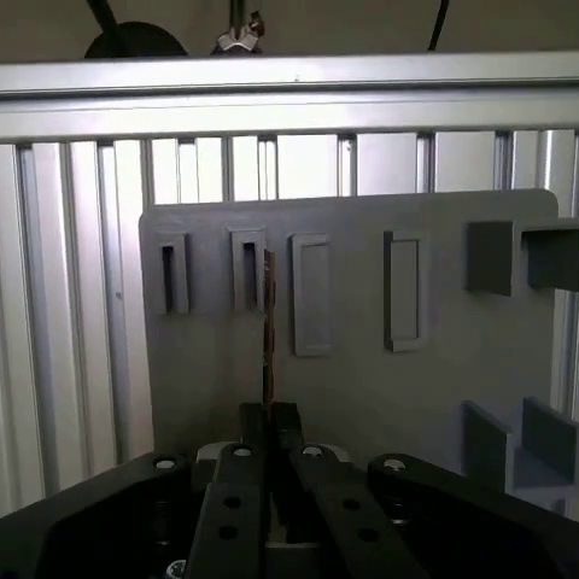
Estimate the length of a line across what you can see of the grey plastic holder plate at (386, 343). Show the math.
Real size ≈ 20.6 cm
Opposite edges: (148, 343), (552, 327)
Size in the image = √((552 - 148)² + (343 - 327)²) = 404 px
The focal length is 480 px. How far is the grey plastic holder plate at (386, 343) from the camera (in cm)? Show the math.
Distance from the camera = focal length · real size / size in the image = 480 · 20.6 / 404 = 24.5 cm
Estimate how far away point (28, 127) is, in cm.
23.0
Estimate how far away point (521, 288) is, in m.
0.238
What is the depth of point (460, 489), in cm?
10.0
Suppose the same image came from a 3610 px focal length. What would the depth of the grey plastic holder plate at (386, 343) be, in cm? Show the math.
Distance from the camera = focal length · real size / size in the image = 3610 · 20.6 / 404 = 184.1 cm
